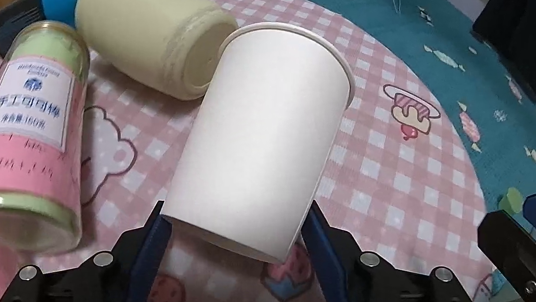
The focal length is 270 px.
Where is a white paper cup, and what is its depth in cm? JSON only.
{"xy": [249, 170], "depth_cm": 8.6}
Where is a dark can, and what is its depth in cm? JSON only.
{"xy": [55, 1], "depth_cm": 18.0}
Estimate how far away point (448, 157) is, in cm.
15.1
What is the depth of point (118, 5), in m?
0.138
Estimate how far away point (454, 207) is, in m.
0.130
